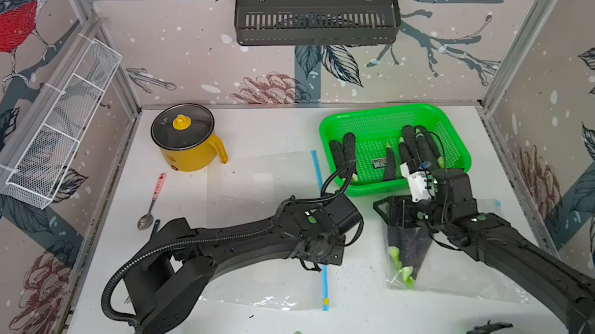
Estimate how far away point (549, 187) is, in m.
0.967
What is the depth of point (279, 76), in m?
1.203
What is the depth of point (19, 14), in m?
0.785
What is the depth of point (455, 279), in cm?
83.2
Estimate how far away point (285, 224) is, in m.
0.586
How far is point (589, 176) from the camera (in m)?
0.819
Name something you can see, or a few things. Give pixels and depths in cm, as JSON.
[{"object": "black hanging wire shelf", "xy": [290, 19], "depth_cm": 108.3}, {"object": "white wire mesh basket", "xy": [46, 156], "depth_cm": 82.8}]
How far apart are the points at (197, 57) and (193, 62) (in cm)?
3.9
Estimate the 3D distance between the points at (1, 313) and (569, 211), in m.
1.282
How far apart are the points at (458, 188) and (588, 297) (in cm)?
25.6
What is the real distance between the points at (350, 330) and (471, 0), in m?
0.892
